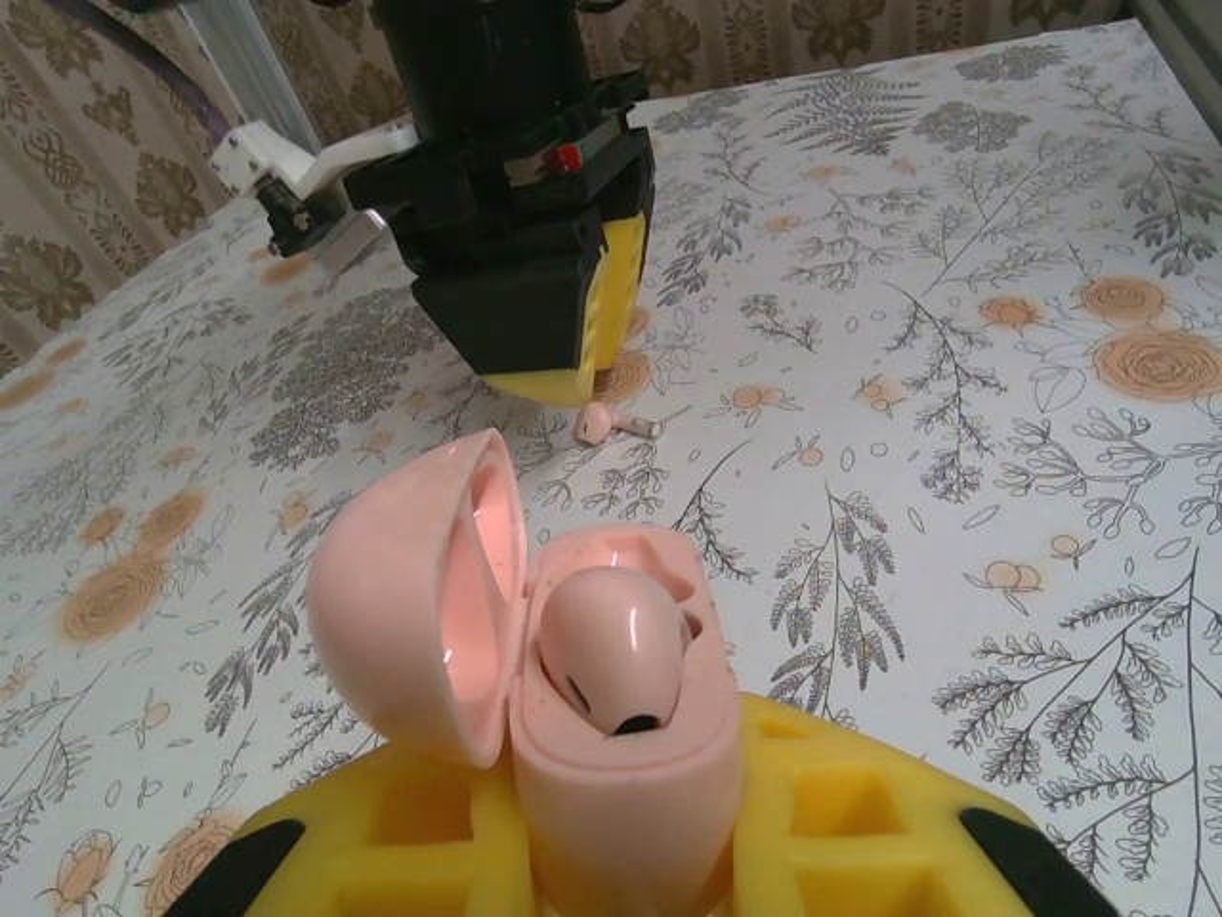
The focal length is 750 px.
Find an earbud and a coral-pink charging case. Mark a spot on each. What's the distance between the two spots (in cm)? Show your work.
Earbud: at (613, 629), depth ≈ 6.2 cm
Coral-pink charging case: at (426, 602), depth ≈ 5.6 cm
Difference across the image ≈ 1.4 cm
Depth difference = 6.2 − 5.6 = 0.6 cm
Straight-line distance = √(difference across the image² + depth difference²) = √(1.4² + 0.6²) = 1.5 cm
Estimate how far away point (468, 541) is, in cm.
6.9
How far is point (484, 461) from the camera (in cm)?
8.2
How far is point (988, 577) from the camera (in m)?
0.208
